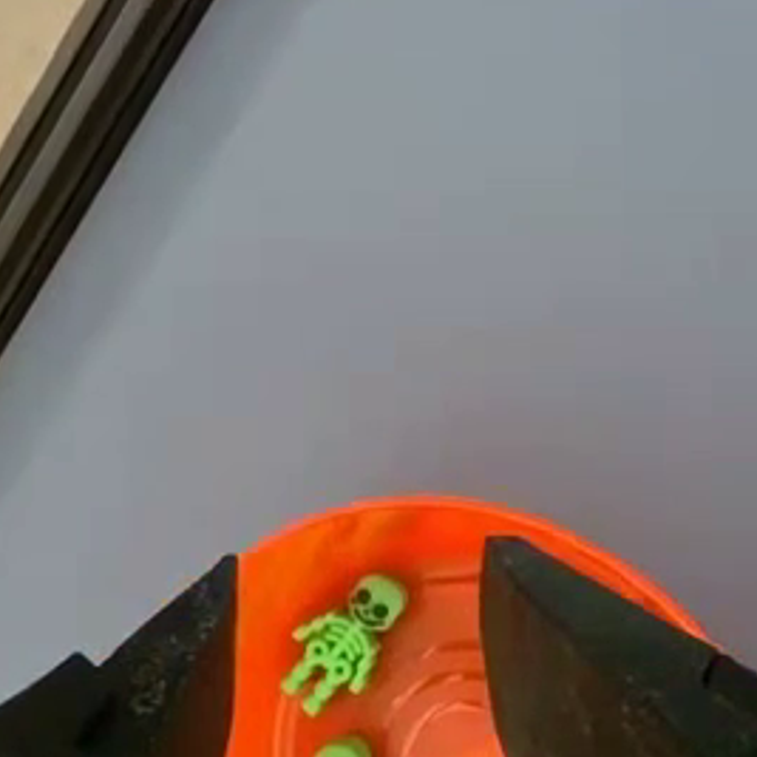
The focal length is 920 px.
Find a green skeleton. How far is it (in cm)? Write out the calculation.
Location: (335, 636)
Endpoints: (286, 692), (408, 599)
Apparent span = √((408 − 286)² + (692 − 599)²) = 153 px
Actual span ≈ 3.4 cm
Depth = focal length × actual span / apparent span = 920 × 3.4 / 153 = 20.4 cm
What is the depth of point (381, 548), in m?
0.187
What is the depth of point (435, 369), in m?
0.205
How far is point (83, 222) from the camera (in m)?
0.249
